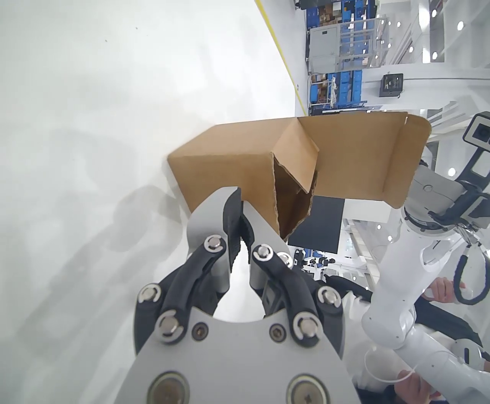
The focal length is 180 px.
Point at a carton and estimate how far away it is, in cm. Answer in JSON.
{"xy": [360, 155], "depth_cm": 16.3}
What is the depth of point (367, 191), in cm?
18.1
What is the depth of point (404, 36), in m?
4.955
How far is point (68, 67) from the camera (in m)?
0.080
